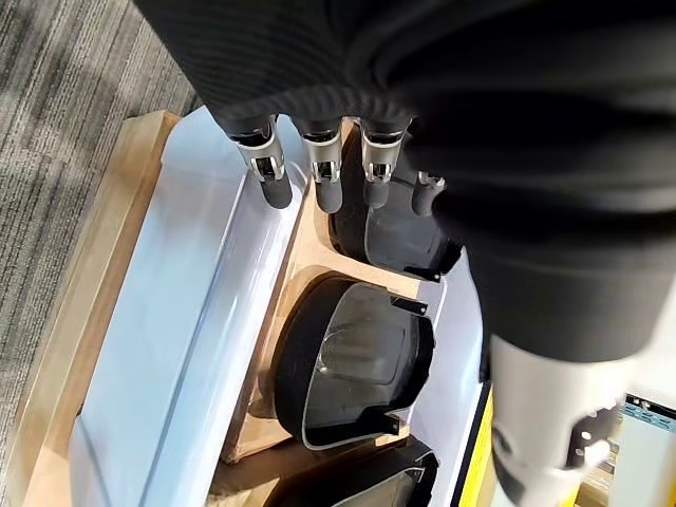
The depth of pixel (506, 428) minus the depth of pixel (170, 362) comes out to -5.2 inches.
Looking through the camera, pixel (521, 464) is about 2.9 inches away.
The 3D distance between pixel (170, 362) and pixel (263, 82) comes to 7.4 inches.
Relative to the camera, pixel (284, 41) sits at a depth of 2.4 inches.
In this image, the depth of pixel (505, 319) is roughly 2.5 inches.
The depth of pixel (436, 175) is 2.5 inches.
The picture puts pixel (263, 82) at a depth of 2.8 inches.
